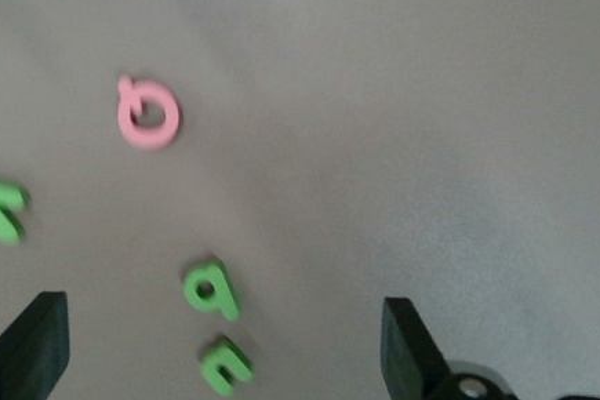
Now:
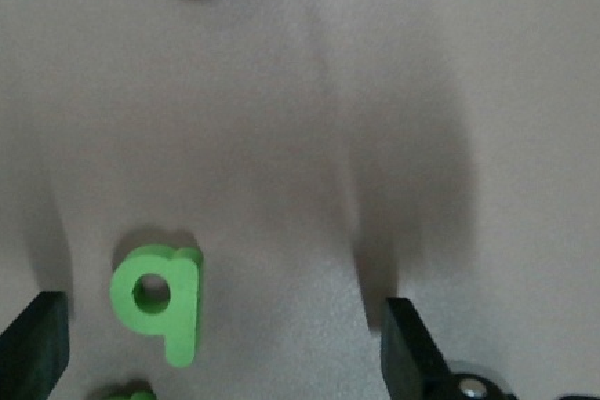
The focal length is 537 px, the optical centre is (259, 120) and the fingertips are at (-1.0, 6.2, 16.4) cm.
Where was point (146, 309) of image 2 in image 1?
[205, 298]
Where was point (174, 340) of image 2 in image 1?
[226, 309]
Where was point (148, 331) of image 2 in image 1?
[210, 308]
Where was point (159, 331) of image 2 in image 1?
[216, 307]
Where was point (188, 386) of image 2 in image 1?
[246, 331]
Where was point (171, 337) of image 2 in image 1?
[224, 308]
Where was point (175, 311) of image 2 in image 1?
[220, 294]
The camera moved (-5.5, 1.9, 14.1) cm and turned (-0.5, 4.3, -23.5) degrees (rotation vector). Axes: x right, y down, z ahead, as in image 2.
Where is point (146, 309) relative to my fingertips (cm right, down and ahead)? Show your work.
In image 1: (205, 298)
Lens distortion: small
Without the rotation = (205, 298) rotated by (0.5, -4.3, 23.5) degrees = (98, 251)
Disparity in y = 251 - 309 = -58 px
Pixels from centre = 251 - 120 = 131 px
Depth = (focal length · move down - pixels from centre · move ahead) / disparity = (537 · 1.9 - 131 · 14.1) / (-58) = (1020.3 - 1847.1) / (-58) = -826.8 / (-58) = 14.3 cm
Right of the camera = (x - centre x) · depth / focal length = (146 - 259) · 14.3 / 537 = -3.0 cm
Down from the camera = (y - centre y) · depth / focal length = (309 - 120) · 14.3 / 537 = 5.0 cm
Offset = (right, down, depth) - fingertips = (-3.0, 5.0, 14.3) - (-1.0, 6.2, 16.4) = (-2.0, -1.2, -2.1) cm
Between the fingers? maybe
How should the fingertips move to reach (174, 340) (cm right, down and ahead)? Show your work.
In image 1: (226, 309)
Lens distortion: small
Without the rotation = (226, 309) rotated by (0.5, -4.3, 23.5) degrees = (114, 269)
Disparity in y = 269 - 340 = -71 px
Pixels from centre = 269 - 120 = 149 px
Depth = (focal length · move down - pixels from centre · move ahead) / disparity = (537 · 1.9 - 149 · 14.1) / (-71) = (1020.3 - 2100.9) / (-71) = -1080.6 / (-71) = 15.2 cm
Right of the camera = (x - centre x) · depth / focal length = (174 - 259) · 15.2 / 537 = -2.4 cm
Down from the camera = (y - centre y) · depth / focal length = (340 - 120) · 15.2 / 537 = 6.2 cm
Offset = (right, down, depth) - fingertips = (-2.4, 6.2, 15.2) - (-1.0, 6.2, 16.4) = (-1.4, 0.0, -1.2) cm
Between the fingers? yes
